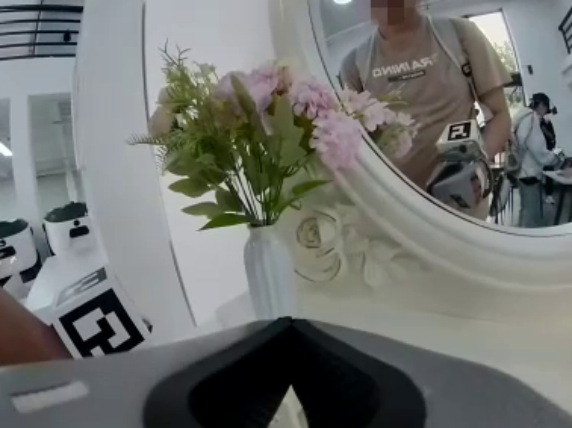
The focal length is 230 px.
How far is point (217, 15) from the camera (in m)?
0.393
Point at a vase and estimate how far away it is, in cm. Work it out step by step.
Location: (270, 268)
Endpoints: (247, 276), (293, 268)
Span in the image = sqrt((293 - 247)^2 + (276 - 268)^2) = 47 px
Physical span ≈ 5.5 cm
Depth = focal length * physical span / span in the image = 230 * 5.5 / 47 = 26.9 cm
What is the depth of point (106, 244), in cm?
65.9
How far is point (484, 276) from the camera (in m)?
0.176
